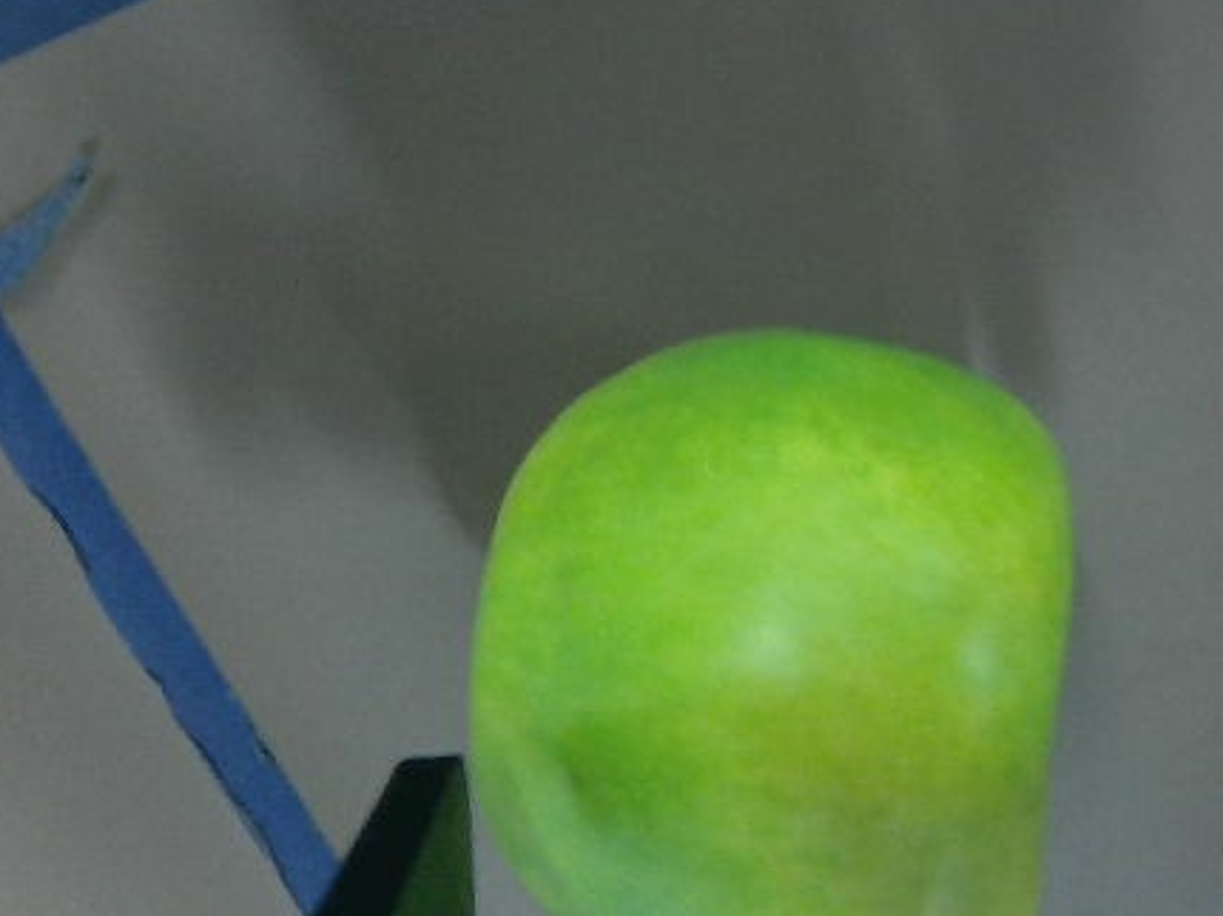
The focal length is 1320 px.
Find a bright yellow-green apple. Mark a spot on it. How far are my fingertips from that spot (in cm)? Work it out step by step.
Where the fingertips would meet: at (863, 778), depth ~ 16.0 cm
Bright yellow-green apple: at (775, 613), depth ~ 15.7 cm
Forward = object depth - fingertip depth = 15.7 - 16.0 = -0.3 cm
Right of the fingertips ~ -1.1 cm
Down from the fingertips ~ -2.1 cm
Straight-line distance = sqrt(forward**2 + right**2 + down**2) = sqrt((-0.3)**2 + (-1.1)**2 + (-2.1)**2) = 2.4 cm
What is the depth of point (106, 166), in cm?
17.4
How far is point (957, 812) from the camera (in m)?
0.17
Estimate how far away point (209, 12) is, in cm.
17.2
